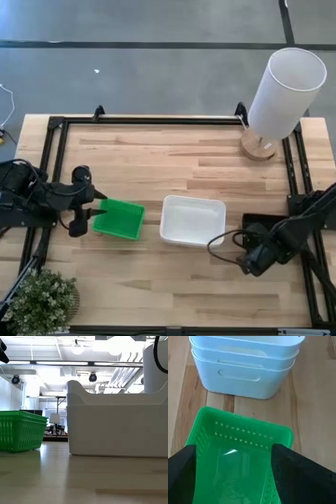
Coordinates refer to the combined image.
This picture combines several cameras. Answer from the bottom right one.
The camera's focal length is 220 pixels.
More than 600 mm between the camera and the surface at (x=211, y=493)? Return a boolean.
False
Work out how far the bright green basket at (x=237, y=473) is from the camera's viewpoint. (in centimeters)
~30 cm.
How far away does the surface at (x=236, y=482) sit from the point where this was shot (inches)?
~12 in.
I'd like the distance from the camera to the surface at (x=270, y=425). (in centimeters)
~27 cm.
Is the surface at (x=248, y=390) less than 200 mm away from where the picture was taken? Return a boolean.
False
